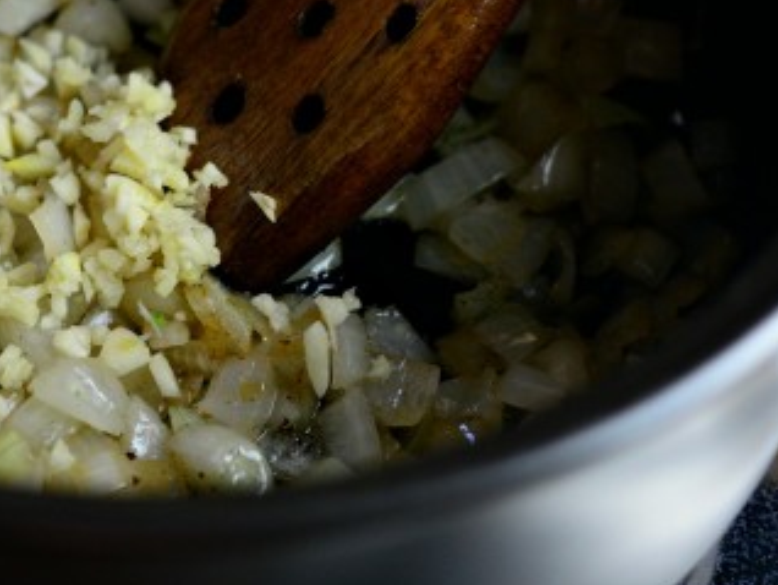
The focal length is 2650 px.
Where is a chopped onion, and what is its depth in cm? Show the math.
Pixel: (221, 458)
Opposite edges: (170, 436), (272, 483)
Size in the image = sqrt((272 - 170)^2 + (483 - 436)^2) = 112 px
Real size ≈ 1.3 cm
Depth = focal length * real size / size in the image = 2650 * 1.3 / 112 = 30.8 cm
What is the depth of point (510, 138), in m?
0.361
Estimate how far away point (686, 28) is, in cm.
36.9
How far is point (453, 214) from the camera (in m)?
0.350
